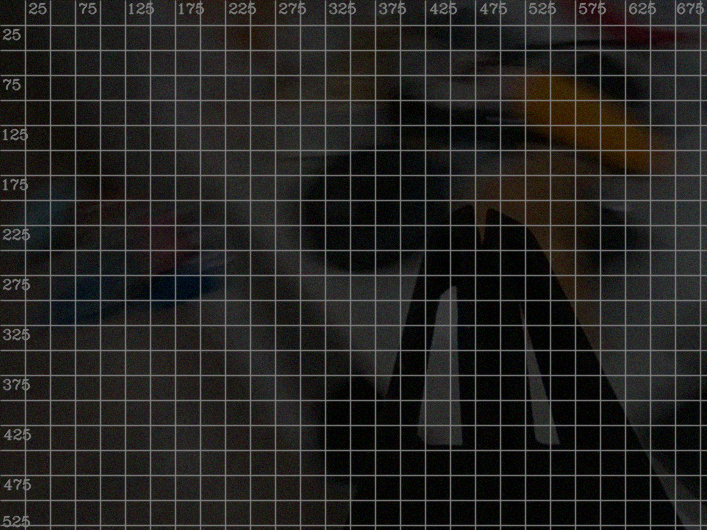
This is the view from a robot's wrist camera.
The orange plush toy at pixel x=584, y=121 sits 51.2 cm from the camera.
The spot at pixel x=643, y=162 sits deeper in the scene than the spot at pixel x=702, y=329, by 9.5 cm.
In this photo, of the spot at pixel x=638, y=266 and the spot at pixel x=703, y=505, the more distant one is the spot at pixel x=638, y=266.
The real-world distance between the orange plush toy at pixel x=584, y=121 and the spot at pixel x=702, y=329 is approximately 18.4 cm.
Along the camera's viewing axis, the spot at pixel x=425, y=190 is 53.1 cm out.
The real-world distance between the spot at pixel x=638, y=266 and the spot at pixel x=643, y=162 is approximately 10.1 cm.
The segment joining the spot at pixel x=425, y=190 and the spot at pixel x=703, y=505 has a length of 29.2 cm.
